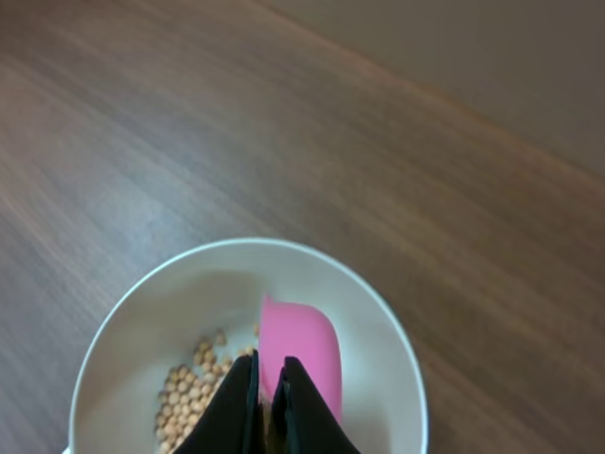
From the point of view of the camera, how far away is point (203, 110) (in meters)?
0.420

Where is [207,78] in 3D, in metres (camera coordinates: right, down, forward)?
(-0.105, -0.164, 0.443)

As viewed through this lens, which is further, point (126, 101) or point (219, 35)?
point (219, 35)

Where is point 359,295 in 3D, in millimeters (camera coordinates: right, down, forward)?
(30, 37, 222)

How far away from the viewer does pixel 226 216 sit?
0.358 metres

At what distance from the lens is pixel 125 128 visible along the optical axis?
40.6 centimetres

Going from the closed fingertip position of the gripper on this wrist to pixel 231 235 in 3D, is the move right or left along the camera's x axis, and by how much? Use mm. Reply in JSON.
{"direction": "left", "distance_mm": 54}

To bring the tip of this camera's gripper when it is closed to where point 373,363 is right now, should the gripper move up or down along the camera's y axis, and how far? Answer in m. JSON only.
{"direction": "down", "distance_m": 0.041}

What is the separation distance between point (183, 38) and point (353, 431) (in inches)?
17.79

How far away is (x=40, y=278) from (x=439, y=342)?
1.062ft

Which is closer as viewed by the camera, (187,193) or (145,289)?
(145,289)

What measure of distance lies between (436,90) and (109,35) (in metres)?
0.388

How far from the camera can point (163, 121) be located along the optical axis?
1.348 ft

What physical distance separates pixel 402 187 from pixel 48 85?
15.76 inches

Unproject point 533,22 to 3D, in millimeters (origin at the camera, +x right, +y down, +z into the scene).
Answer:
(181, -161, 334)

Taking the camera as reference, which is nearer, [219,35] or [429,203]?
[429,203]

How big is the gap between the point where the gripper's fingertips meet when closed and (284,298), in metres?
0.160

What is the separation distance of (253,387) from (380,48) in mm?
437

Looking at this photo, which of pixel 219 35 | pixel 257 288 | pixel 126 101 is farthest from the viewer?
pixel 219 35

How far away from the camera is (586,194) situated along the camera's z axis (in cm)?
37.7

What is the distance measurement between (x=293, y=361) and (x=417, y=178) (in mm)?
321

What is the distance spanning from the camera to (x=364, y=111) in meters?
0.421

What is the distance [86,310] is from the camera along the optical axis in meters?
0.313

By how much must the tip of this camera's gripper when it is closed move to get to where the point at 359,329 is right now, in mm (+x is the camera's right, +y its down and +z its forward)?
(40, 23, 137)

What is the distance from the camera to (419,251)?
1.137 feet

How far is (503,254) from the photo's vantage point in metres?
0.347

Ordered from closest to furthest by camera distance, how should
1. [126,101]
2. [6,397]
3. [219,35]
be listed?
[6,397] → [126,101] → [219,35]
